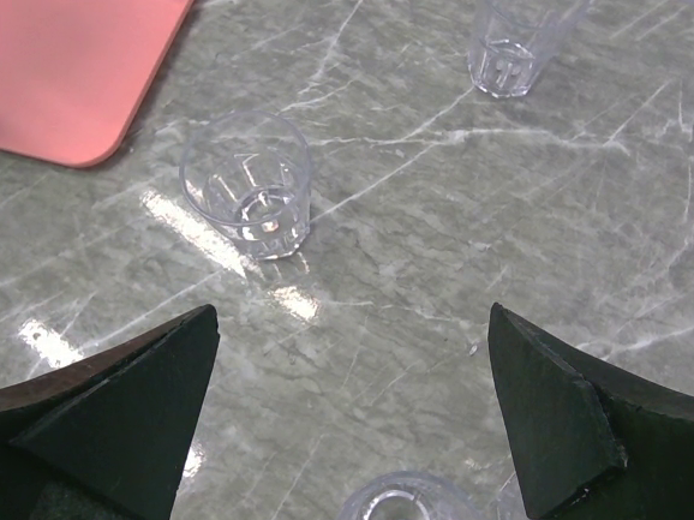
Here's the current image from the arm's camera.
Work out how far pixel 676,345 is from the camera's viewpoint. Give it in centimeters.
34.5
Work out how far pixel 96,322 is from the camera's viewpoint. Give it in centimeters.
36.3
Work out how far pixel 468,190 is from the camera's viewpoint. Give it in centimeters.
39.2
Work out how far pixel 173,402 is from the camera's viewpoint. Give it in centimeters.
11.9
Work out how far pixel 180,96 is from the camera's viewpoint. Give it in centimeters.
43.0
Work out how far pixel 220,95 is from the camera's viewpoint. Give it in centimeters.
42.9
